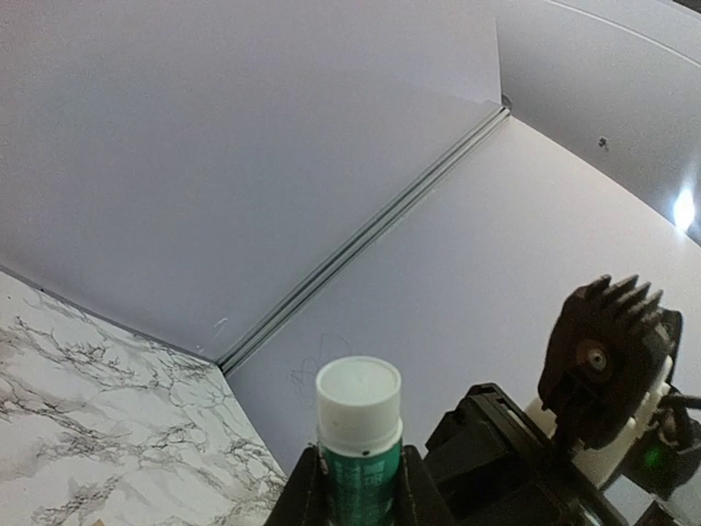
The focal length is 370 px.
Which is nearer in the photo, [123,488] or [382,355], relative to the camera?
[123,488]

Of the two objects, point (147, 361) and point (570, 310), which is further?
point (147, 361)

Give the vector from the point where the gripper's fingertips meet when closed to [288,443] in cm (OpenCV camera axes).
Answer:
(-14.2, 30.0, 60.2)

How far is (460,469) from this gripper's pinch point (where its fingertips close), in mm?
50

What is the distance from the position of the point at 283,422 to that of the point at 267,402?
2.29 inches

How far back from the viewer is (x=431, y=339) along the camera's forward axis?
70.1 centimetres

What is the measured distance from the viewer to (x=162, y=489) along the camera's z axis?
33.5cm

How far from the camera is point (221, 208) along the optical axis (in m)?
0.560

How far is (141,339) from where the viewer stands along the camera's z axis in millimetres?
555

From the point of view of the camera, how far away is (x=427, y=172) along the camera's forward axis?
0.842 metres

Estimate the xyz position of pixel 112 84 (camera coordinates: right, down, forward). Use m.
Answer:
(-0.292, -0.220, 0.335)

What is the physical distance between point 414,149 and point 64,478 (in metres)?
0.811

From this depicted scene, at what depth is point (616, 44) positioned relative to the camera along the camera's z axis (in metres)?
1.191

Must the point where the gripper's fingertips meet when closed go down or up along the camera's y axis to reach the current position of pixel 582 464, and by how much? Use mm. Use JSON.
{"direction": "down", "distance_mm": 23}

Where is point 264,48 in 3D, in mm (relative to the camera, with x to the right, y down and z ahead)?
(-128, -304, 435)

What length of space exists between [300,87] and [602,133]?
1.963 meters

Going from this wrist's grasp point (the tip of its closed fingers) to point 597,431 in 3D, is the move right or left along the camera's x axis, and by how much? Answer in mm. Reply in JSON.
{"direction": "right", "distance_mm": 72}

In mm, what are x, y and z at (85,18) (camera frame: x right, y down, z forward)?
(-298, -277, 264)

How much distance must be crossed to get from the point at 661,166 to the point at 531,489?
2169mm

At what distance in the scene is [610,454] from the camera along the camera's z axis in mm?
103

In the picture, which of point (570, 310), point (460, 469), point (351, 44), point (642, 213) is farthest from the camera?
point (642, 213)

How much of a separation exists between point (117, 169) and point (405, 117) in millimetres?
532

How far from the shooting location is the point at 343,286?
81.4cm

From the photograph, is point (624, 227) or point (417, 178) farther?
point (417, 178)

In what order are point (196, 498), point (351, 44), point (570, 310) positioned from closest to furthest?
point (570, 310)
point (196, 498)
point (351, 44)

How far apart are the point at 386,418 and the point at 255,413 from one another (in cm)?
76.6

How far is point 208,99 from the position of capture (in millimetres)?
434
